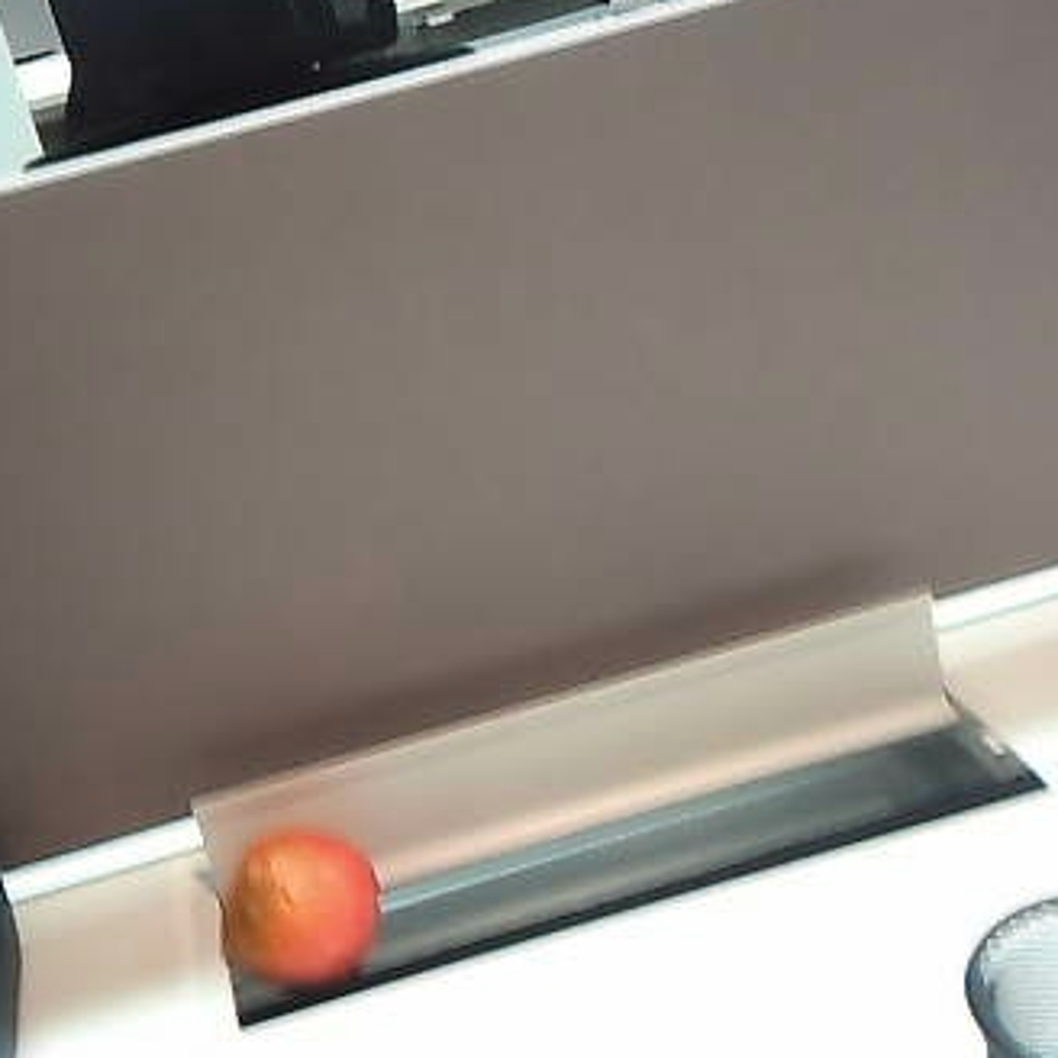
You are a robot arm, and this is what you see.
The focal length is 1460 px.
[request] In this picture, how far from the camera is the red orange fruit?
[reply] Looks like 63.0 cm.
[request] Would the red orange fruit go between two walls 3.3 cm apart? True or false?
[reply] False.
